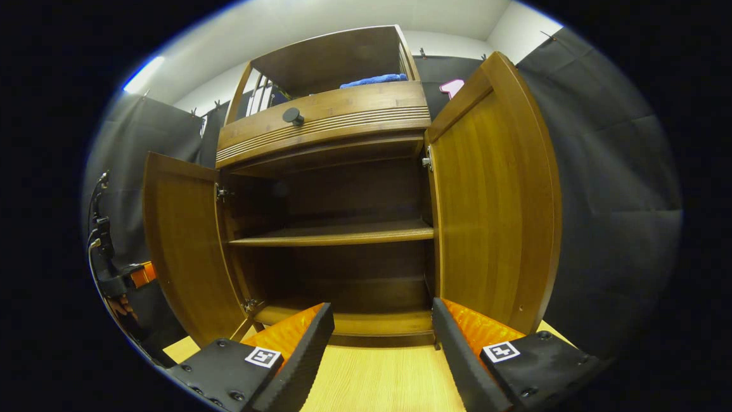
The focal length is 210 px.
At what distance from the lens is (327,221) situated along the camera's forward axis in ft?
2.370

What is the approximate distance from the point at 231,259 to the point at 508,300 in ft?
2.089

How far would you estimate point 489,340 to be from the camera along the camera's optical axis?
6.7 cm

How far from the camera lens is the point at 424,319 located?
0.441m

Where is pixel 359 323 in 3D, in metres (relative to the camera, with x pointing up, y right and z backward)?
(-0.358, -0.022, -0.465)

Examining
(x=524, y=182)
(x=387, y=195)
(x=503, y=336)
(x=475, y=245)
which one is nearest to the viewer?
(x=503, y=336)

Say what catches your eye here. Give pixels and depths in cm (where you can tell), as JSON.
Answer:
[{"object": "blue cloth", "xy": [376, 80], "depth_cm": 41.7}, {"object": "round black knob", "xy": [293, 116], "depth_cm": 37.8}, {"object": "light wooden floor", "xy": [383, 397]}, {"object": "wooden shoe cabinet", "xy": [326, 127], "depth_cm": 39.7}, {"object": "bare interior shelf", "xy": [332, 233]}]

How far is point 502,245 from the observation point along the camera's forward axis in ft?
0.501

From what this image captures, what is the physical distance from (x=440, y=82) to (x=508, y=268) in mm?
1004

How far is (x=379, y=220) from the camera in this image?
685 mm

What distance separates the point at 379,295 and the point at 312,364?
596mm

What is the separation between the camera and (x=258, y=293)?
1.825 feet

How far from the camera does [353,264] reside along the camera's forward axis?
2.440 ft

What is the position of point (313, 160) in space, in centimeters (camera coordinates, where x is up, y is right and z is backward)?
(13.7, -13.8, -50.8)

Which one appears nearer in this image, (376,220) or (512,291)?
(512,291)

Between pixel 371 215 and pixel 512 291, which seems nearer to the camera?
pixel 512 291

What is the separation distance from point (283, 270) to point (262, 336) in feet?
2.365

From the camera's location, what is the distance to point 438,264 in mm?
355
